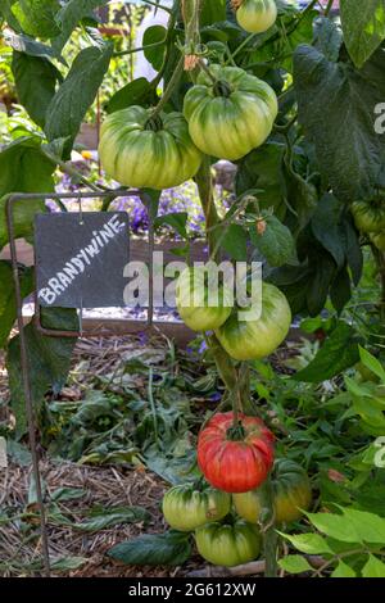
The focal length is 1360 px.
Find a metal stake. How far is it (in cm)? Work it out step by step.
Pixel: (27, 389)
Opposite edges: (7, 199), (48, 576)
Apparent span = sqrt((48 - 7)^2 + (576 - 199)^2) = 379 px
Physical span: about 44.6 cm
Depth = focal length * physical span / apparent span = 1360 * 44.6 / 379 = 160.0 cm
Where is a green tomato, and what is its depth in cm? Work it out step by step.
Pixel: (148, 149)
Opposite edges: (100, 136), (200, 162)
Apparent span = sqrt((200 - 100)^2 + (162 - 136)^2) = 103 px
Physical span: about 10.8 cm
Depth = focal length * physical span / apparent span = 1360 * 10.8 / 103 = 142.6 cm
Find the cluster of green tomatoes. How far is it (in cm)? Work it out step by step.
Pixel: (235, 513)
Opposite edges: (172, 527), (311, 492)
Apparent span = sqrt((311 - 172)^2 + (527 - 492)^2) = 143 px
Physical span: about 17.8 cm
Depth = focal length * physical span / apparent span = 1360 * 17.8 / 143 = 169.3 cm
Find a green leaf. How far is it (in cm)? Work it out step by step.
Pixel: (41, 361)
Opposite edges: (17, 433), (63, 309)
Apparent span = sqrt((63 - 17)^2 + (433 - 309)^2) = 132 px
Physical span: about 15.7 cm
Depth = focal length * physical span / apparent span = 1360 * 15.7 / 132 = 161.8 cm
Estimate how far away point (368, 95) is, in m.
1.481
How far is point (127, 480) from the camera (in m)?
2.137
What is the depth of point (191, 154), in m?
1.426
